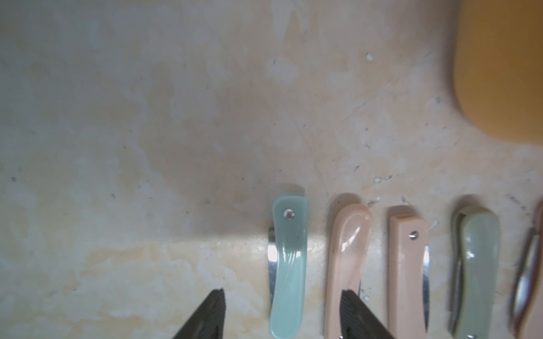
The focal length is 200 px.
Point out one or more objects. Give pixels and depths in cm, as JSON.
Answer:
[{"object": "pink knife", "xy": [345, 255], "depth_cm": 12.1}, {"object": "teal fruit knife", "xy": [288, 272], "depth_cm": 12.9}]

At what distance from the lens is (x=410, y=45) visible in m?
0.105

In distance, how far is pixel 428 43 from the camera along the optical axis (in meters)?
0.105

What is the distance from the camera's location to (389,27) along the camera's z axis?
104 mm

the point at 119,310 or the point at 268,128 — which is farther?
the point at 119,310

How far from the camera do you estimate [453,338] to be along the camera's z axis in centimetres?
13.4

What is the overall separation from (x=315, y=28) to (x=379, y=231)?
0.114 metres

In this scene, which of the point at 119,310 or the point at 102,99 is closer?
the point at 102,99

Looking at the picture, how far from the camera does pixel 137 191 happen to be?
0.122 meters

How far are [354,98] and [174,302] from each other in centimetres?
16.5

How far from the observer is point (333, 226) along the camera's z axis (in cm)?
12.3

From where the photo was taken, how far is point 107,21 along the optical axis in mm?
105

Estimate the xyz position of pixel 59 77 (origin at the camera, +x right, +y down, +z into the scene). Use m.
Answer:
(-0.113, -0.046, 0.110)

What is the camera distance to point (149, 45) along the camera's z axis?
0.351ft

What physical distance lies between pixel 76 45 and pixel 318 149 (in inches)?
5.44

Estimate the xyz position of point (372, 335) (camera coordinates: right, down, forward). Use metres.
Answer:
(0.032, 0.050, 0.062)

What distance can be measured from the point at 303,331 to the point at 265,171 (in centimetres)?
11.0
